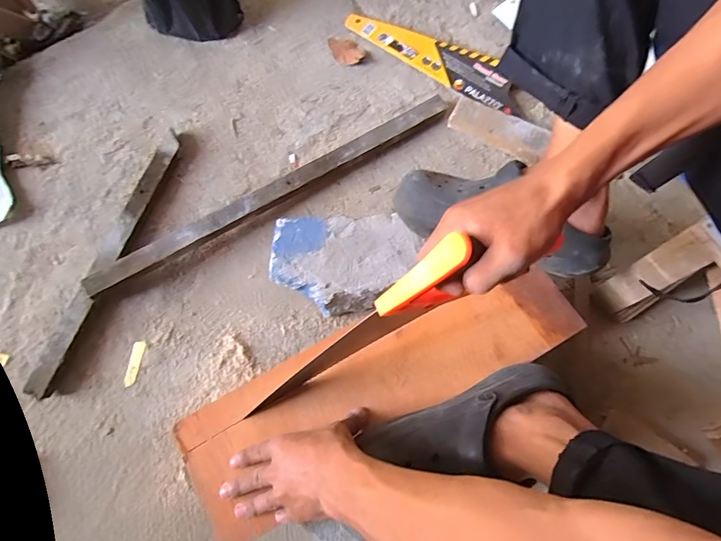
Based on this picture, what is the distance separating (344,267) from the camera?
1.809ft

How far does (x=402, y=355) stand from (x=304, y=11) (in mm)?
651

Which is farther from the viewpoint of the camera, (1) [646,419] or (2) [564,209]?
(1) [646,419]

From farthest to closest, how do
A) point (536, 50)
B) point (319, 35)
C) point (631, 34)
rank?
1. point (319, 35)
2. point (536, 50)
3. point (631, 34)

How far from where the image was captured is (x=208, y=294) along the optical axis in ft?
2.013

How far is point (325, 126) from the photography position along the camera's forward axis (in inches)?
27.77

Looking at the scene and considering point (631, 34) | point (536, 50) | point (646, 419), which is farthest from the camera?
point (646, 419)

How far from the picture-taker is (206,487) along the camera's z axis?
455 mm

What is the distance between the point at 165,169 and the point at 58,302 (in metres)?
0.242

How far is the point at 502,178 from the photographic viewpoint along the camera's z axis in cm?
51.9

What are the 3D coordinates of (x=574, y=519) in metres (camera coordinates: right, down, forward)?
(0.093, 0.108, 0.185)

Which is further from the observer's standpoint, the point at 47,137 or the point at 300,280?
the point at 47,137

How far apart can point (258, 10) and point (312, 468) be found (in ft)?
2.519

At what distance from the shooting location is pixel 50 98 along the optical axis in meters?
0.699

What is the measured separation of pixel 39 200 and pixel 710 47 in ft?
2.632

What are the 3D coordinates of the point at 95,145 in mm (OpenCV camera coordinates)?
(-421, -200, 676)

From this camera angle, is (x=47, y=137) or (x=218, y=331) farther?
(x=47, y=137)

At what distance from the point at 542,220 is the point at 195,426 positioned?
409 mm

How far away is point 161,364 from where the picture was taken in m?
0.579

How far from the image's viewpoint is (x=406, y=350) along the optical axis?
0.507m

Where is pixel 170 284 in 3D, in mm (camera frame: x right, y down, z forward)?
(-275, 20, 616)

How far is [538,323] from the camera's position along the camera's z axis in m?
0.522

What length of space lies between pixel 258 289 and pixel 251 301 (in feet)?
0.062
